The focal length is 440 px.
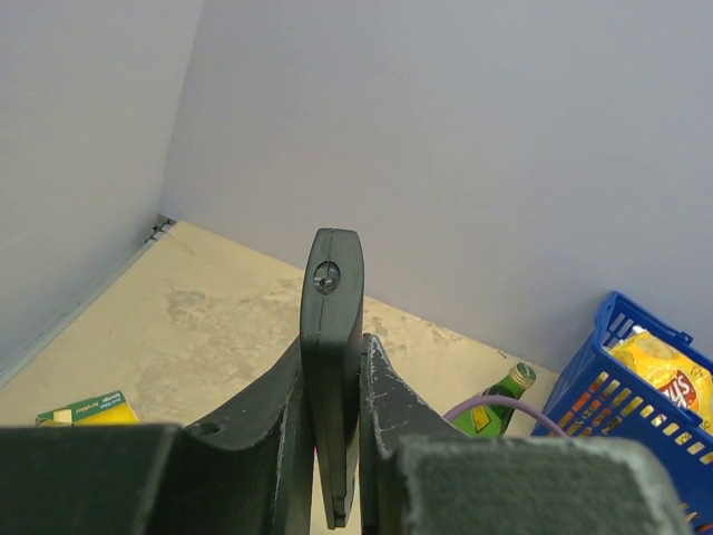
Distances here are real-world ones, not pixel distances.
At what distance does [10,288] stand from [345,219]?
18.41 inches

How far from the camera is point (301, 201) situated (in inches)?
29.18

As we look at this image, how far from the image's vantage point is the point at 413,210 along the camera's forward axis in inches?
28.92

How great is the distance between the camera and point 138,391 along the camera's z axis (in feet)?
1.590

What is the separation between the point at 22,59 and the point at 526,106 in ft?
1.954

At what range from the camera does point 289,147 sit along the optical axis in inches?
27.38

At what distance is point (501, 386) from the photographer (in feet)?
1.668

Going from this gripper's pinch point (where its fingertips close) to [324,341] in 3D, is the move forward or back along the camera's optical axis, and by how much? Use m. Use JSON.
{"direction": "back", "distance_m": 0.060}

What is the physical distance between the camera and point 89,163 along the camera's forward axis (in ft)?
1.629

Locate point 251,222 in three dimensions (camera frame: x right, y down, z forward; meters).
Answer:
(-0.199, -0.086, 0.768)

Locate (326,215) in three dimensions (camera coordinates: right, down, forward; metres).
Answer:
(-0.063, -0.096, 0.751)

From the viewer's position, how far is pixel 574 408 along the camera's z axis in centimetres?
62.7

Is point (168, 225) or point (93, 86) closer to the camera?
point (93, 86)

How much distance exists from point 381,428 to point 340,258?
0.040m

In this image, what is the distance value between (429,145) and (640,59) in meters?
0.308

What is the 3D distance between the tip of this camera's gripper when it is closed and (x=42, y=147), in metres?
0.419

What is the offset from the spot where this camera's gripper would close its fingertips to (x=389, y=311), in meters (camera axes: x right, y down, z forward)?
(0.056, 0.051, 0.666)

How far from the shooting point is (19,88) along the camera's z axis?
35.5 cm

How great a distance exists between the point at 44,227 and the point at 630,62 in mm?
765

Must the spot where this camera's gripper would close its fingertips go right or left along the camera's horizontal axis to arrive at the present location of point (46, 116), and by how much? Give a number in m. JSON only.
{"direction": "left", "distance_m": 0.285}

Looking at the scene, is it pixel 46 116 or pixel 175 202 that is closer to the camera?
pixel 46 116

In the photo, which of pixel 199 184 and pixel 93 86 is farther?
pixel 199 184

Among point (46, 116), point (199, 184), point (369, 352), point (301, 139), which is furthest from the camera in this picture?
point (199, 184)

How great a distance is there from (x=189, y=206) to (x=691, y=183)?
0.827m

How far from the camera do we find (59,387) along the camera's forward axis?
45.2cm

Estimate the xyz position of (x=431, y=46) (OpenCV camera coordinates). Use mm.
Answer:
(96, -316, 606)

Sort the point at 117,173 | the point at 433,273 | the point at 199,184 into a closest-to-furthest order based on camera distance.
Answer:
the point at 117,173, the point at 199,184, the point at 433,273
